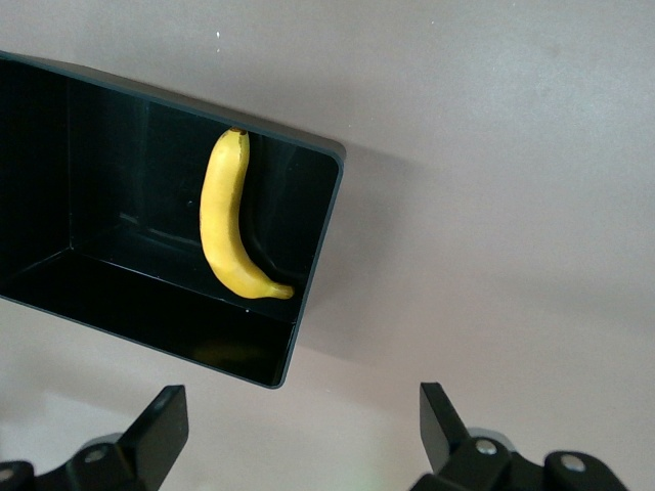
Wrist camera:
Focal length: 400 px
| fingertips to the banana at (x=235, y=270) along approach axis | 25.9 centimetres. |
| fingertips to the box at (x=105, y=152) along approach axis | 28.9 centimetres. |
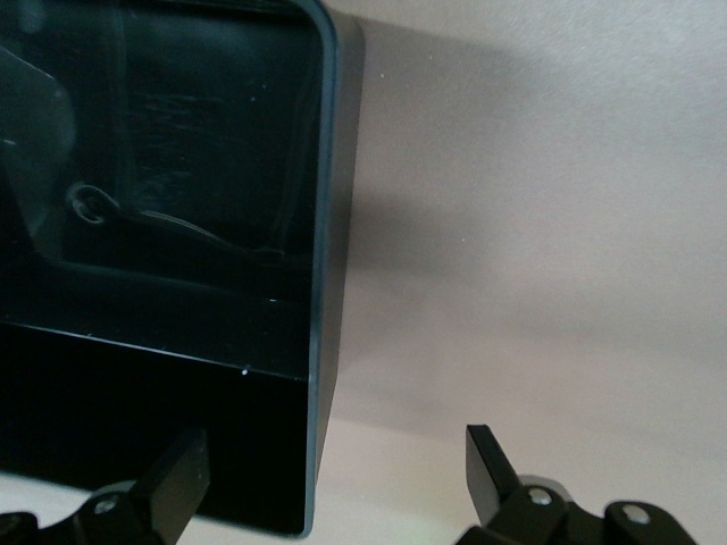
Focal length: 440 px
| fingertips to the box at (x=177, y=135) along approach axis | 7.5 centimetres. |
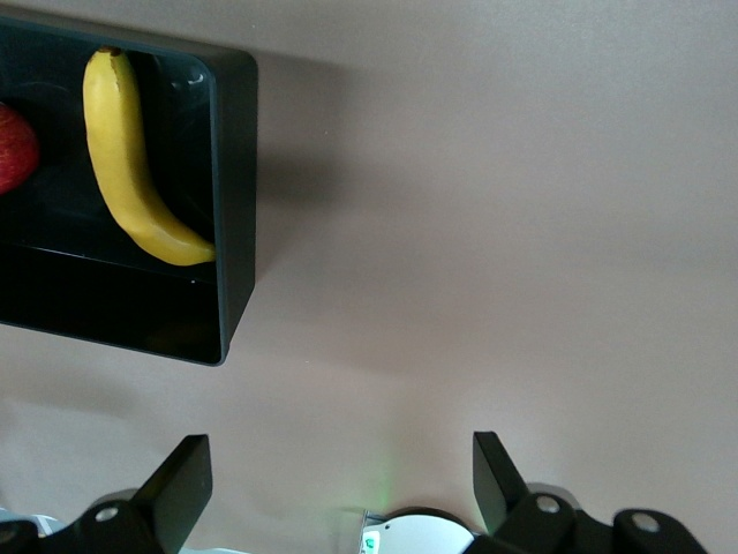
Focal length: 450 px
| fingertips to the apple along approach axis | 21.6 centimetres. |
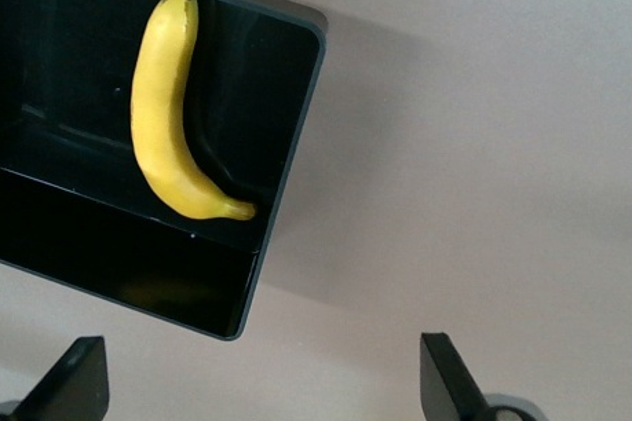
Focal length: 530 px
| fingertips to the banana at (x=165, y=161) along approach axis | 25.5 centimetres. |
